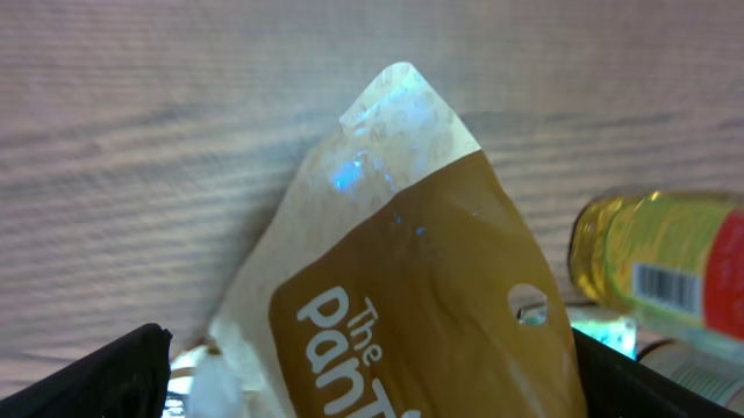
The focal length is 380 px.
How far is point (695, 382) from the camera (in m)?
0.180
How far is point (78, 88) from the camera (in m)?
0.184
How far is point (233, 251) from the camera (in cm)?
19.3
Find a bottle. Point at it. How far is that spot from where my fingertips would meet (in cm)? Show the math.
Where the fingertips would meet: at (368, 345), depth ≈ 9.5 cm
Bottle: at (657, 242), depth ≈ 15.5 cm
Ahead = object depth − fingertip depth = 15.5 − 9.5 = 6.0 cm
Right of the fingertips ≈ 12.0 cm
Down from the fingertips ≈ -2.0 cm
Straight-line distance = √(ahead² + right² + down²) = √(6.0² + 12.0² + (-2.0)²) = 13.6 cm
